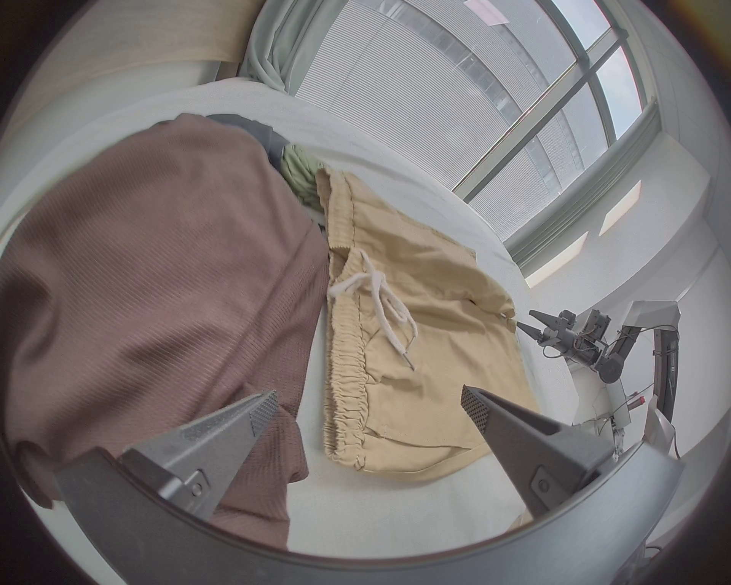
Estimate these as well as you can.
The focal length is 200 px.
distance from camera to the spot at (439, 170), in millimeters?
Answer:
1231 millimeters
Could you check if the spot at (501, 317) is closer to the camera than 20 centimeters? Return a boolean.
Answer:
False
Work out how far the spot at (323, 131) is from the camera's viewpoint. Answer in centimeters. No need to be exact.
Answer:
49 centimeters
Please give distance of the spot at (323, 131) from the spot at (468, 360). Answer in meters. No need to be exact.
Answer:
0.69 meters
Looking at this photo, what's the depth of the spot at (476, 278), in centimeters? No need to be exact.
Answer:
28 centimeters
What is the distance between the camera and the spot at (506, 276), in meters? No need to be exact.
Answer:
0.70 meters
